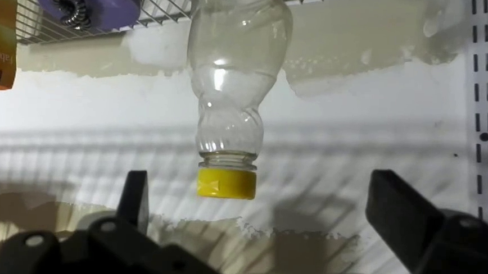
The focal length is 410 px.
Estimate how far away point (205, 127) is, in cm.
25.1
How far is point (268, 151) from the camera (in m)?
0.53
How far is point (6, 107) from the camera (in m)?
0.78
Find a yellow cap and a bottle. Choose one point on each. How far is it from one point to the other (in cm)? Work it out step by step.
Yellow cap: pixel (224, 182), depth ≈ 23.4 cm
Bottle: pixel (241, 19), depth ≈ 25.9 cm
Gap across the image ≈ 10.0 cm
Depth gap = 25.9 − 23.4 = 2.5 cm
Straight-line distance = √(gap across the image² + depth gap²) = √(10.0² + 2.5²) = 10.3 cm
